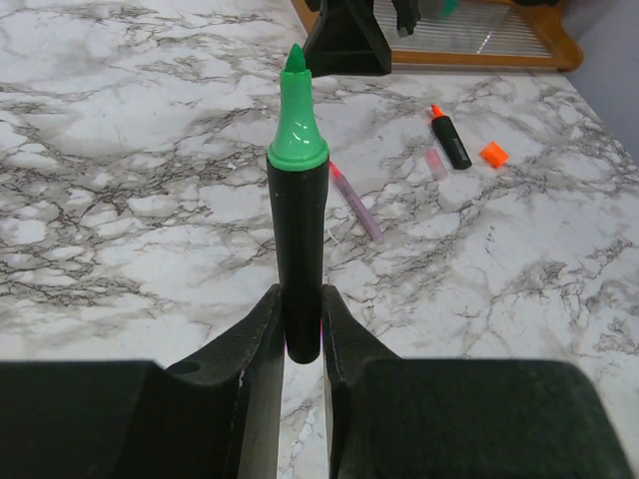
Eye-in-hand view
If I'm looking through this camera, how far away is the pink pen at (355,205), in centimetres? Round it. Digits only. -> 39
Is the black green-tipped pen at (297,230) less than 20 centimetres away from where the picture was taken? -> Yep.
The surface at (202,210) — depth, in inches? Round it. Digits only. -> 14
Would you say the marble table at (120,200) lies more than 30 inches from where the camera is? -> Nope.
